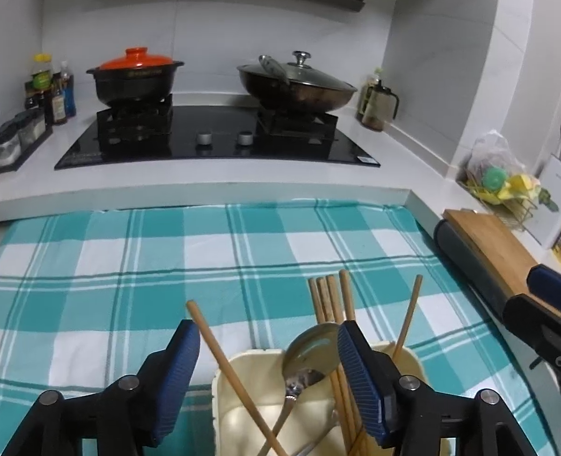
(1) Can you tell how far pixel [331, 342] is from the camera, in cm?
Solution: 16.2 centimetres
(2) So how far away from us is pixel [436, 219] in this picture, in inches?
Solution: 21.3 inches
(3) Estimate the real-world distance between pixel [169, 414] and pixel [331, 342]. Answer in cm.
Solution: 11.4 centimetres
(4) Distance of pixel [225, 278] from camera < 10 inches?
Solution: nope
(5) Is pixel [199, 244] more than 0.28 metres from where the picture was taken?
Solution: yep
